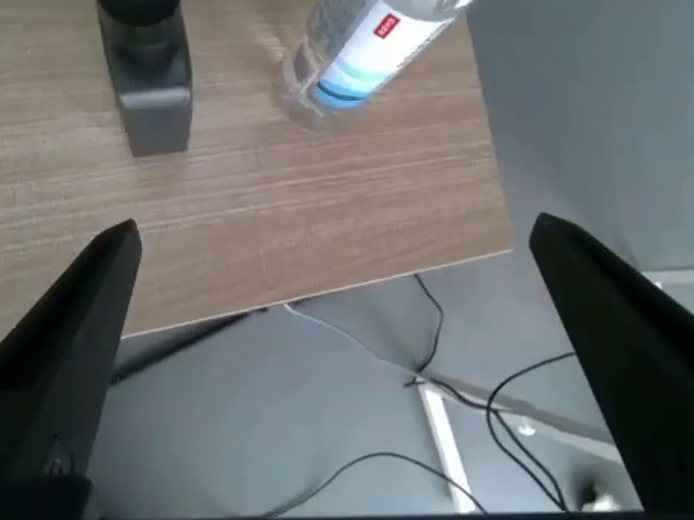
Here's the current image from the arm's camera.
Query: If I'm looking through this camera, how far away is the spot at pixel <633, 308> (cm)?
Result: 10 centimetres.
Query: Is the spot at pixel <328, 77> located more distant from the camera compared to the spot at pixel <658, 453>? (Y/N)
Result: Y
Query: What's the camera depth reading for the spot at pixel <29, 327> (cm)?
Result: It's 8 centimetres away.
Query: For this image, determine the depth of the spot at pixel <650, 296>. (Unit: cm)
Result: It's 10 centimetres away.
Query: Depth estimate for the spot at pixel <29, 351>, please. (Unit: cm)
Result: Roughly 8 centimetres from the viewpoint.
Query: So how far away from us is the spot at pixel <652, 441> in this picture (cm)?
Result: 9 centimetres from the camera.
